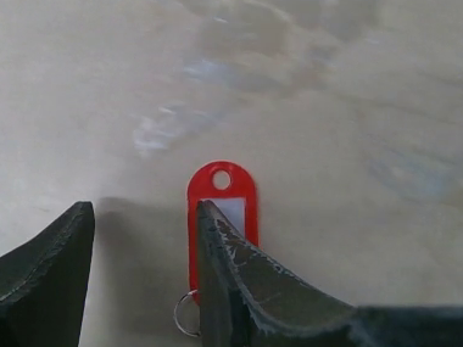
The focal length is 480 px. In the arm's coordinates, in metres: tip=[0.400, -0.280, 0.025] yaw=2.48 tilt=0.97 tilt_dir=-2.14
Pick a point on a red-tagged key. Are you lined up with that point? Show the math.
Red-tagged key: at (221, 182)
Spot straight below the gripper: (147, 213)
Offset right in the picture ~ 0.025 m
Offset up in the picture ~ 0.010 m
Picture right, in the arm's axes = (cos(yaw), sin(yaw)) = (cos(2.48), sin(2.48)) = (-0.789, 0.614)
Picture up, in the arm's axes = (-sin(yaw), cos(yaw)) = (-0.614, -0.789)
Move = offset right * picture right + offset up * picture up = 0.025 * (-0.789, 0.614) + 0.010 * (-0.614, -0.789) = (-0.026, 0.007) m
Target = tip + move = (0.400, -0.280) + (-0.026, 0.007) = (0.374, -0.273) m
Distance to move = sqrt((-0.026)**2 + 0.007**2) = 0.027 m
Lined up (within 0.02 m)? 0.027 >= 0.02, so no
